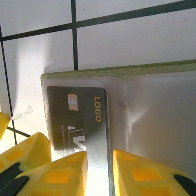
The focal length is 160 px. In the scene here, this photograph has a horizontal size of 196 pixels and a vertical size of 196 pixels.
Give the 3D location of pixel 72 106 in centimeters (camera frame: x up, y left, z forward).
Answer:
(-0.6, 1.8, 11.6)

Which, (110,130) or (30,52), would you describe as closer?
(110,130)

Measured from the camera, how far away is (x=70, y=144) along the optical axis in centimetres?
12.5

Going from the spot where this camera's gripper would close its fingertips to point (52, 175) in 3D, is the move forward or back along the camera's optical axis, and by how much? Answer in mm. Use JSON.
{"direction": "back", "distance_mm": 22}

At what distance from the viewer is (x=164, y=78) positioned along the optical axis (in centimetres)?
8.3

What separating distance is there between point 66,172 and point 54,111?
6.8 centimetres

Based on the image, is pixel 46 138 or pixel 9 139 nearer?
pixel 46 138

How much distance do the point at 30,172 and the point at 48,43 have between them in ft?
0.31

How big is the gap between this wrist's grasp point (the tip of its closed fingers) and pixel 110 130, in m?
0.02

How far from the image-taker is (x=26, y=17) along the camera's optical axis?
0.14 meters

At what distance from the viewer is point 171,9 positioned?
7.6 centimetres

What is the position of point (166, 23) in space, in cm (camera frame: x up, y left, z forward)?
(3.6, -3.3, 7.8)

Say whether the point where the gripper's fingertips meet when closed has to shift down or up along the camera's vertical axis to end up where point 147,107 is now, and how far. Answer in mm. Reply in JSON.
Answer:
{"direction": "up", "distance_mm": 30}

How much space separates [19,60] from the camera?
0.500 feet

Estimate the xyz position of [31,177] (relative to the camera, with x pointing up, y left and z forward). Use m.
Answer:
(-0.031, 0.026, 0.063)

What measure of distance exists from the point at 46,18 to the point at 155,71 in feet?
0.30

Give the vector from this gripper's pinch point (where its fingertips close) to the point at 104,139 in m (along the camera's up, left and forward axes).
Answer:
(0.008, -0.003, 0.013)

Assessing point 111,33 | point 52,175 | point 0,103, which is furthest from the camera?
point 0,103

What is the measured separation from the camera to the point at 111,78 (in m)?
0.10

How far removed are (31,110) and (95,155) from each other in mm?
82

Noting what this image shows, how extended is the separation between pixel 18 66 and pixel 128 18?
0.382ft

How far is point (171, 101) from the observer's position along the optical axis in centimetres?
8.3

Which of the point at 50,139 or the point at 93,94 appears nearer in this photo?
the point at 93,94

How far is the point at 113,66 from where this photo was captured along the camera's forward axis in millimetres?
99

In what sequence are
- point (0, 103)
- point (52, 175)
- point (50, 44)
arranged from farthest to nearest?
point (0, 103), point (50, 44), point (52, 175)

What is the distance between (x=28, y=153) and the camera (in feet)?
0.35

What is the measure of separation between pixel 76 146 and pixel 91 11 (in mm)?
93
